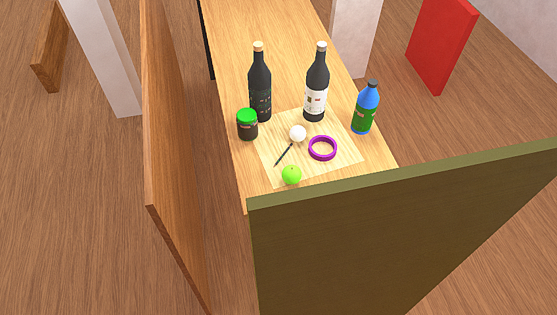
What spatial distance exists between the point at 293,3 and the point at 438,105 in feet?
4.87

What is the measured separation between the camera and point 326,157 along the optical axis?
118.8 centimetres

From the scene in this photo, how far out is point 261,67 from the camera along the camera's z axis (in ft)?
3.71

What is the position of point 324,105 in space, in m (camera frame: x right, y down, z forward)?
(0.156, -0.178, 1.258)

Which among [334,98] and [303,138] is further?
[334,98]

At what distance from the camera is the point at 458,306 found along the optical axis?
1848mm

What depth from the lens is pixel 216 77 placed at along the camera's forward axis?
1447mm

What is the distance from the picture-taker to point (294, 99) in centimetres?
137.7

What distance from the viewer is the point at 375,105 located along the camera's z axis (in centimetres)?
116.9

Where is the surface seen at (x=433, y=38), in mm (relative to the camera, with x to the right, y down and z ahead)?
(1105, -848, 2624)

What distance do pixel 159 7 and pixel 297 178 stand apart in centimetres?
144.9

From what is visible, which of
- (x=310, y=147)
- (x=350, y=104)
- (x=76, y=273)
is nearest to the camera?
(x=310, y=147)

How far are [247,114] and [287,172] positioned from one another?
0.23 m

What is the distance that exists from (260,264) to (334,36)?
7.059ft

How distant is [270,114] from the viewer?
1.30 meters

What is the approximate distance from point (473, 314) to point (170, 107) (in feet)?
5.83

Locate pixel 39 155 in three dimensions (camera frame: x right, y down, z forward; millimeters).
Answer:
(-1553, -15, 2392)

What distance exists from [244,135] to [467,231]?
2.343 feet

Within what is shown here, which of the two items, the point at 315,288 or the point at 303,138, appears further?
the point at 303,138

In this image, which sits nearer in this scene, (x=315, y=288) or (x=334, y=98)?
(x=315, y=288)

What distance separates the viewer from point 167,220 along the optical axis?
1.06 meters

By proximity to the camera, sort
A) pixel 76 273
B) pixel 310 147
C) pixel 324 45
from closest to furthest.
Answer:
pixel 324 45
pixel 310 147
pixel 76 273

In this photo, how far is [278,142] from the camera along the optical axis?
1251mm
